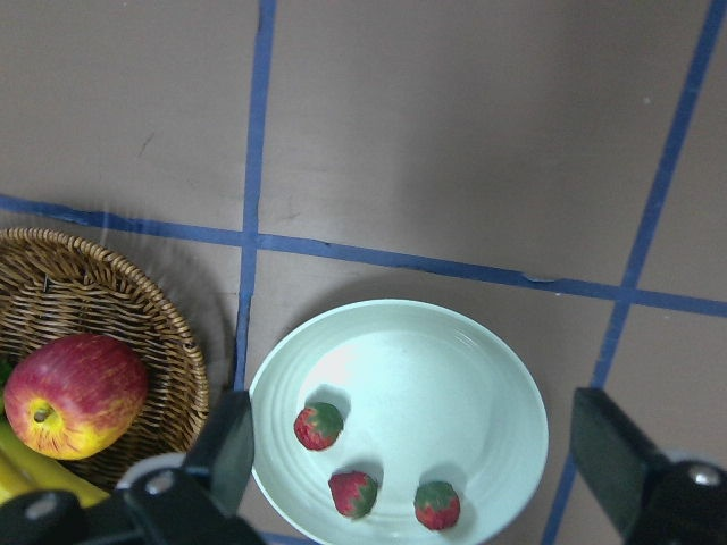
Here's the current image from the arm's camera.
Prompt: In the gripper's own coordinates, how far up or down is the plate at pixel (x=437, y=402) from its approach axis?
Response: 8.6 cm down

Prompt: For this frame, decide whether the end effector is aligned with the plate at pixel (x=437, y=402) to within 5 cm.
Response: nope

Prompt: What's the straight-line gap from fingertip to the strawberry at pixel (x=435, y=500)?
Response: approx. 22.2 cm

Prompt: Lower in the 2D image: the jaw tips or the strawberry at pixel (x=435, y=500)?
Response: the strawberry at pixel (x=435, y=500)

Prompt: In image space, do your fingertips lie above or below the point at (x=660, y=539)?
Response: above

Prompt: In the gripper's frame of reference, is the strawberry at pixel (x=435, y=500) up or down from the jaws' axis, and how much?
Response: 14.9 cm down

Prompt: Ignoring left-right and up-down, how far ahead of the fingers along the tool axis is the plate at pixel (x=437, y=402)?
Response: approx. 17.8 cm

